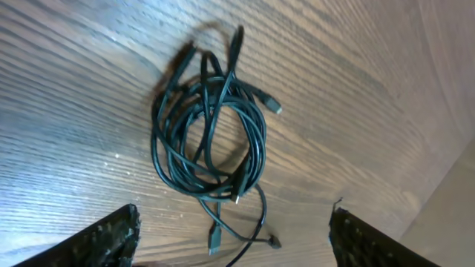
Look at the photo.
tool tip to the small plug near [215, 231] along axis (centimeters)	13.0
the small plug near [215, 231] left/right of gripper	left
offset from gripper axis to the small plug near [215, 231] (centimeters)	left 2.6, down 15.2
